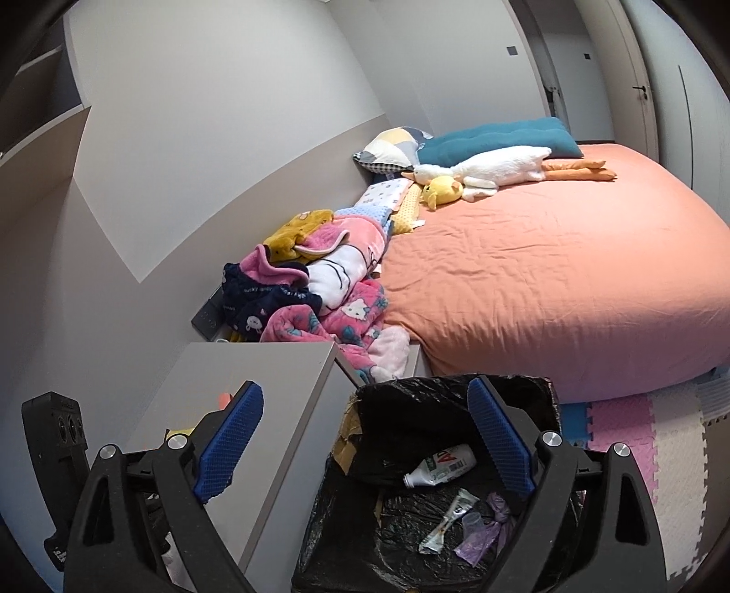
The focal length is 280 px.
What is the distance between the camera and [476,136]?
4.711ft

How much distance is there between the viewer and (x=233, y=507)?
0.256 meters

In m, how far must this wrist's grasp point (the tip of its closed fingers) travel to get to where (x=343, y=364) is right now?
0.314

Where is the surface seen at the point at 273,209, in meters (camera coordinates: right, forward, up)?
(-0.352, 0.977, 0.371)

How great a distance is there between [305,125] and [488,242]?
3.426ft

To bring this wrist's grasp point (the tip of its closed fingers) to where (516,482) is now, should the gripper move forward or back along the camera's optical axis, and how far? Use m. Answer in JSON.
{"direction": "back", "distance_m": 0.065}

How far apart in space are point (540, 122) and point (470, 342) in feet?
5.442

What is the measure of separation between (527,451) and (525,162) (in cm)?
143.4

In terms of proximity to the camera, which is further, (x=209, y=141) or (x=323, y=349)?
(x=209, y=141)

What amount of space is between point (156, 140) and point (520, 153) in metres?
1.498

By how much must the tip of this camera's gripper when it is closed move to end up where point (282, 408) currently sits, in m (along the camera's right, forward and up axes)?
(-0.117, 0.230, -0.105)

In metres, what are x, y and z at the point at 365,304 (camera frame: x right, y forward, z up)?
(-0.002, 0.776, 0.007)

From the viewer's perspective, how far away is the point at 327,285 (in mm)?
765

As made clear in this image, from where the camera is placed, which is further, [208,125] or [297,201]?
[297,201]

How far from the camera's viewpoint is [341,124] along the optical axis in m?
1.491

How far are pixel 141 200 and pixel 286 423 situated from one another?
0.680 metres

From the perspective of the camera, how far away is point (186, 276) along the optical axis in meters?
0.657

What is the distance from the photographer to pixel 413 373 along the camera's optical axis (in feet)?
2.353

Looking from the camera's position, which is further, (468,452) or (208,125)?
(208,125)

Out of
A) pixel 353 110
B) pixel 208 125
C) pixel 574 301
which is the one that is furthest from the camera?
pixel 353 110

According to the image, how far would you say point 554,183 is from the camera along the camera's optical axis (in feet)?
3.310

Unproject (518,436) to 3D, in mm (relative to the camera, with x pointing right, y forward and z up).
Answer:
(48, 73, -41)

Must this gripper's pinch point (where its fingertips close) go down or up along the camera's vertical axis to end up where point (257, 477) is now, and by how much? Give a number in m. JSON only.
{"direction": "down", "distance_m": 0.178}

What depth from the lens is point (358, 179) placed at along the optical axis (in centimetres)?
159.8

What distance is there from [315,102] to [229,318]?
1.310 m

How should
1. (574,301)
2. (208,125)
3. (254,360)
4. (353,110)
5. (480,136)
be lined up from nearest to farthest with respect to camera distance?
(254,360) < (574,301) < (208,125) < (480,136) < (353,110)

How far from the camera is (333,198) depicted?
1.343 metres
